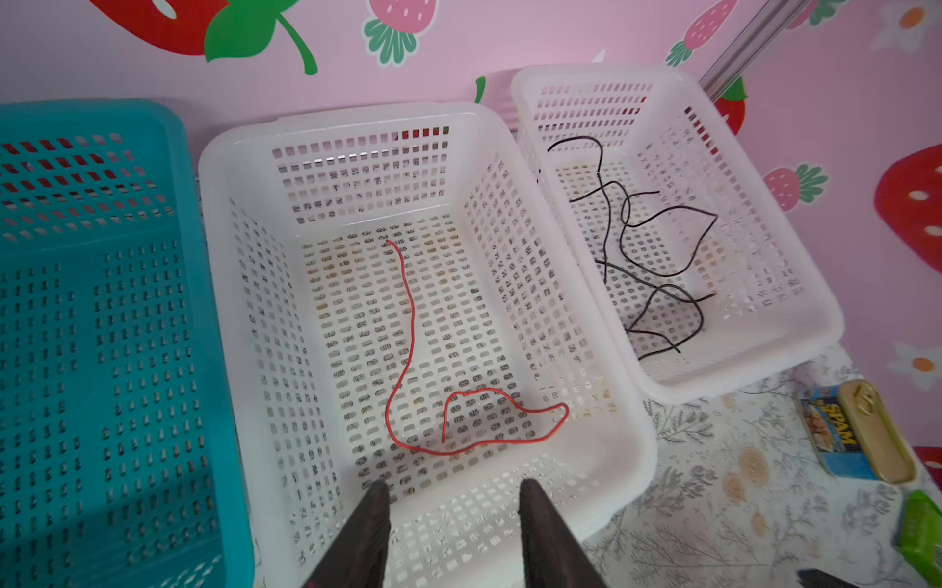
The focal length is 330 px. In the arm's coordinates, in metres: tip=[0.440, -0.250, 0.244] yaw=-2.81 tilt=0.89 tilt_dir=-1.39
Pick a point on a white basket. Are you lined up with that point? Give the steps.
White basket: at (322, 184)
Where the gripper would land if lowered vertically: (408, 474)
Error right in the image ~ -0.099 m
Error up in the image ~ 0.240 m
Image right, in the arm's axes = (cos(yaw), sin(yaw)) = (cos(-2.81), sin(-2.81)) = (-0.946, -0.326)
Image up, in the arm's axes = (-sin(yaw), cos(yaw)) = (0.326, -0.946)
Move = error right * image right + error up * image up = -0.099 * (-0.946, -0.326) + 0.240 * (0.326, -0.946) = (0.172, -0.195) m
Target = tip + move = (0.440, -0.250) + (0.172, -0.195) = (0.612, -0.445) m
Length of the move = sqrt(0.172**2 + (-0.195)**2) = 0.260 m
Lined up (within 0.02 m)? 0.260 >= 0.02, so no
